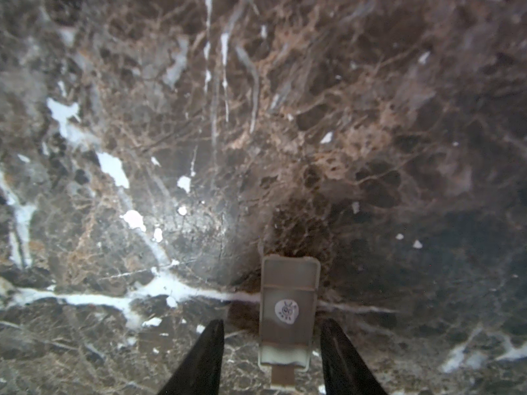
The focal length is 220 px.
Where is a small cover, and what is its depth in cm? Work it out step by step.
Pixel: (287, 284)
Edges: (259, 320), (314, 324)
Size in the image = √((314 − 259)² + (324 − 320)²) = 55 px
True size ≈ 2.3 cm
Depth = focal length × true size ÷ size in the image = 220 × 2.3 ÷ 55 = 9.2 cm
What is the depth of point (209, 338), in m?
0.078
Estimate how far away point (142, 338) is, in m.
0.109
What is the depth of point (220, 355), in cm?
9.0
